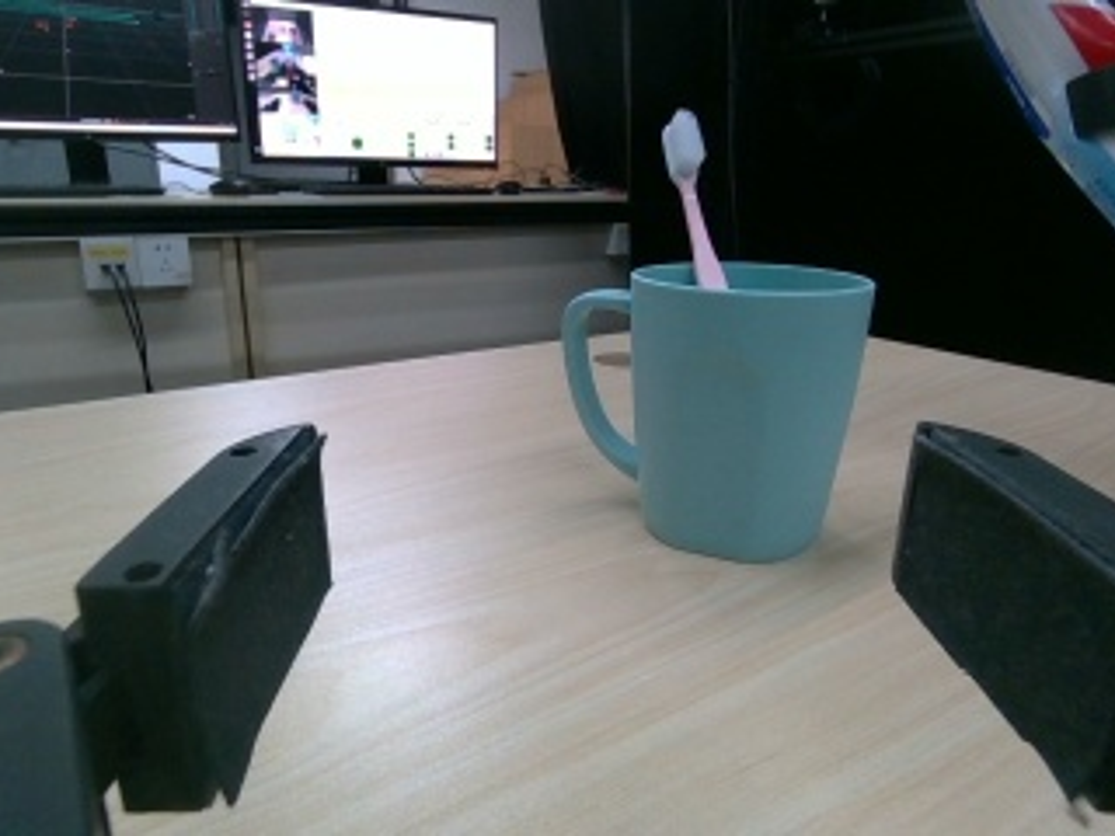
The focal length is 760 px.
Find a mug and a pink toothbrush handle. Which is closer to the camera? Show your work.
Mug: at (750, 350), depth ≈ 24.8 cm
Pink toothbrush handle: at (709, 269), depth ≈ 31.2 cm
Compare the depths: 24.8 < 31.2
Answer: mug
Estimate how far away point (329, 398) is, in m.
0.479
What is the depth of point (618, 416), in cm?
45.2
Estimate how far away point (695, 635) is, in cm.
23.7
